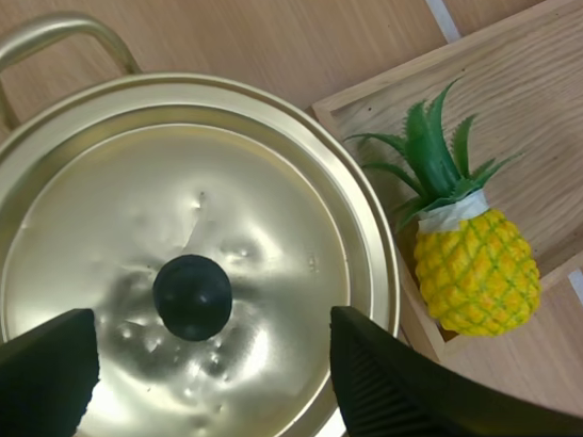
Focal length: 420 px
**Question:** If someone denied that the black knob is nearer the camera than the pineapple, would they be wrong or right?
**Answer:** wrong

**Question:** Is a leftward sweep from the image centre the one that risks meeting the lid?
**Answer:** yes

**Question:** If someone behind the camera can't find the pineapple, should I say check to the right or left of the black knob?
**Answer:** right

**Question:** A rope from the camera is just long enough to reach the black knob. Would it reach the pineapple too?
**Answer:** no

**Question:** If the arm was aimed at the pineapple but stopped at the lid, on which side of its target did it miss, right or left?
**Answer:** left

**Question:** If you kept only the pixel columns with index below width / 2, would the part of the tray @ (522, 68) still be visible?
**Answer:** no

